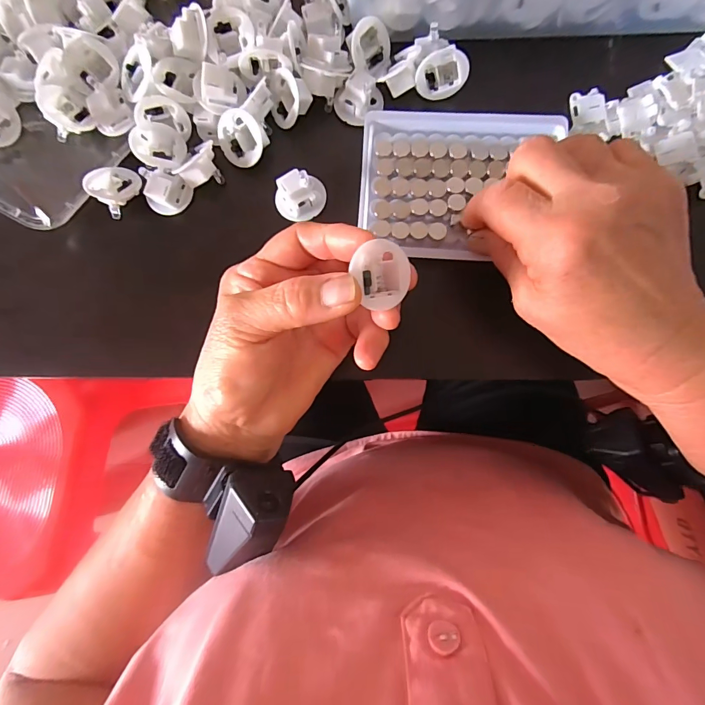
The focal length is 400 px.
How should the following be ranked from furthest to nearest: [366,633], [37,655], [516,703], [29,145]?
1. [29,145]
2. [37,655]
3. [366,633]
4. [516,703]

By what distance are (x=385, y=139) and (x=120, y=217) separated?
0.614 ft

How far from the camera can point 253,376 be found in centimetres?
20.2

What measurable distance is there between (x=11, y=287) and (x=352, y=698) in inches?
12.68

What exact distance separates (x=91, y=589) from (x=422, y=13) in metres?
0.415

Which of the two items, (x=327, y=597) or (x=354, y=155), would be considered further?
(x=354, y=155)

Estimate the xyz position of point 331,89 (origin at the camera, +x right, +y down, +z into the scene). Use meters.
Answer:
(-0.014, -0.174, 0.267)

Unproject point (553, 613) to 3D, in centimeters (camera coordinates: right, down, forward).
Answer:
(8.3, 10.7, 16.6)

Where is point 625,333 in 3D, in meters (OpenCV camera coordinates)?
(0.121, -0.008, 0.178)

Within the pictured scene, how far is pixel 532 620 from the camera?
0.540ft

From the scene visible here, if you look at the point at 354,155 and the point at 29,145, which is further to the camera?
the point at 29,145

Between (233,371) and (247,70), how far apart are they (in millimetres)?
198

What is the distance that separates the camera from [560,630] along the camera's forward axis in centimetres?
16.0

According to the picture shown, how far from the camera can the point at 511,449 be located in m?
0.338

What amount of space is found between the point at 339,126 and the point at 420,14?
0.284 ft

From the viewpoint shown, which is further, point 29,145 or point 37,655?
point 29,145

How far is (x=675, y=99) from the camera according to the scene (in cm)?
25.3

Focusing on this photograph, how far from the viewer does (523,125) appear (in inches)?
10.42

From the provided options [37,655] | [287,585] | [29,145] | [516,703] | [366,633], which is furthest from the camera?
[29,145]

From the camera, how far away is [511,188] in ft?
0.639

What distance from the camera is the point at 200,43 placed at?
0.837 feet

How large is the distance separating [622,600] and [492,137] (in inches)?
10.30

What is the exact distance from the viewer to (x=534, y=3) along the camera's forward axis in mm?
249
